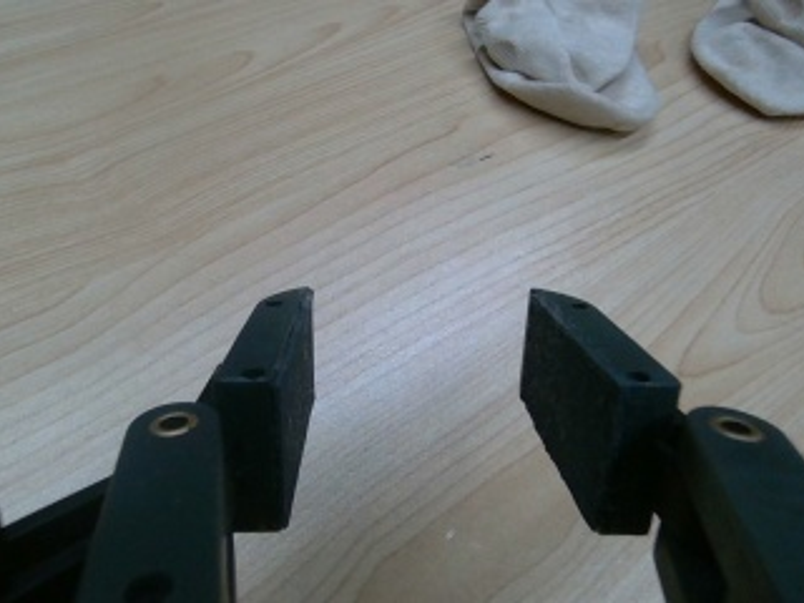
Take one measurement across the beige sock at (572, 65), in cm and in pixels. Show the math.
True size ~ 7.4 cm
Edge pixels: (483, 65), (641, 65)
Size in the image = 641 - 483 = 158 px
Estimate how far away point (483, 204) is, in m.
0.205
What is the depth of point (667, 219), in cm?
20.6
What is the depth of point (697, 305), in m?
0.184
